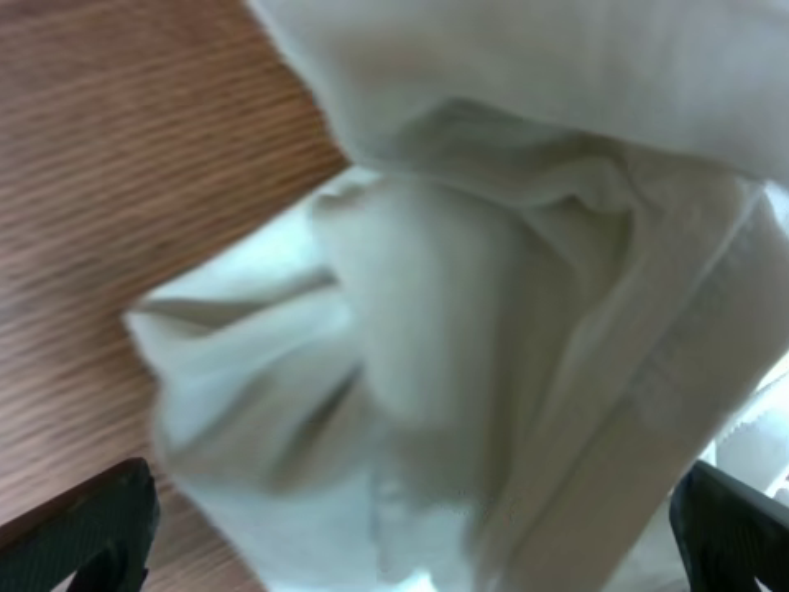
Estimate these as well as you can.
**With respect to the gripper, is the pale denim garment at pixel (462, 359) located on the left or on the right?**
right

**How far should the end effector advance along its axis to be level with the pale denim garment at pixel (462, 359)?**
0.037 meters

